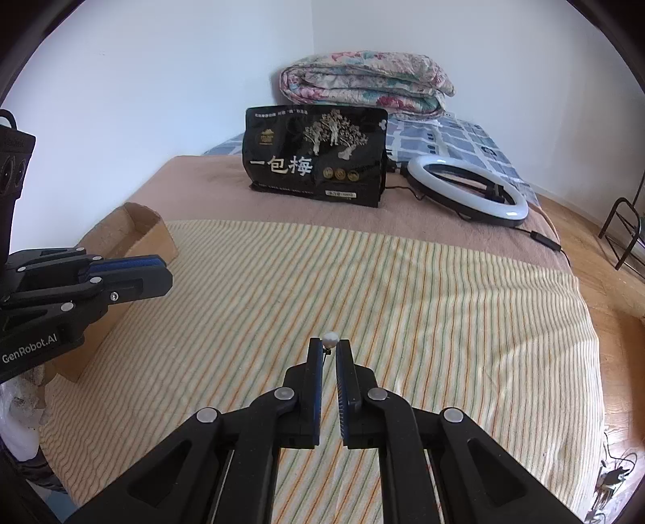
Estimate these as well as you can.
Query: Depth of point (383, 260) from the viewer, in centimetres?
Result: 27.7
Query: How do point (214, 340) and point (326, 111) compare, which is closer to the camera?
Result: point (214, 340)
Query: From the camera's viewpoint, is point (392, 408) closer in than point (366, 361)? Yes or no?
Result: yes
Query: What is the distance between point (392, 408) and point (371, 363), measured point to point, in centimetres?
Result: 13.2
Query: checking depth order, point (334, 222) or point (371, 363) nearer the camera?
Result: point (371, 363)
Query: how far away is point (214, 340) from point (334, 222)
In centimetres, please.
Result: 21.7
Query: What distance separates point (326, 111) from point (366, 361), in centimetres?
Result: 32.6
